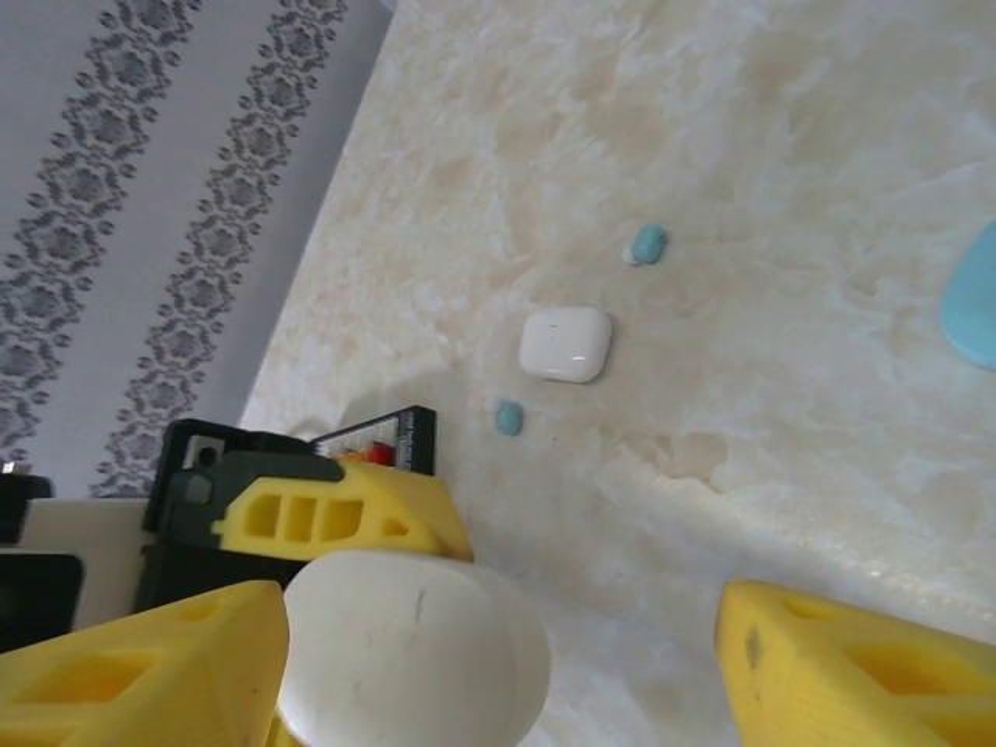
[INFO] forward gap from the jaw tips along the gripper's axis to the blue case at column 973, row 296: 141 mm
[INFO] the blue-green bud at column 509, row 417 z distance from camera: 381 mm
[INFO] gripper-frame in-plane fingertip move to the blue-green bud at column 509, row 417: 8 mm to the right and 115 mm down
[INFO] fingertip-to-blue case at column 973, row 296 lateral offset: 172 mm to the right
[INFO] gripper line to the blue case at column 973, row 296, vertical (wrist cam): 4 mm up
